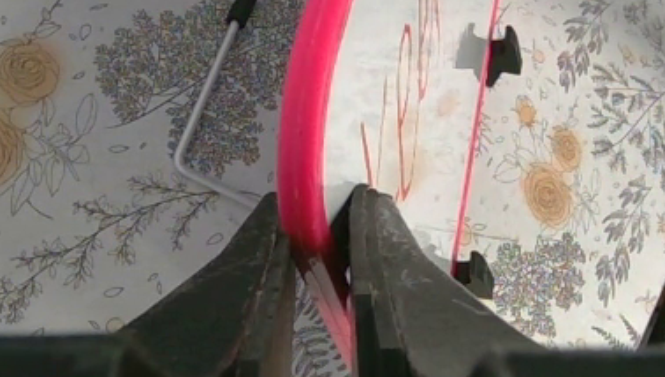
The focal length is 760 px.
1. Estimate the camera's range to the surface at (577, 316).
459 millimeters.
2. farther from camera: the surface at (175, 340) than the surface at (655, 323)?
No.
3. Depth-wise, the surface at (175, 296) or the surface at (583, 161): which comes first?
The surface at (175, 296).
4. Compute the depth of the surface at (407, 295) in camera coordinates.
92 millimeters.
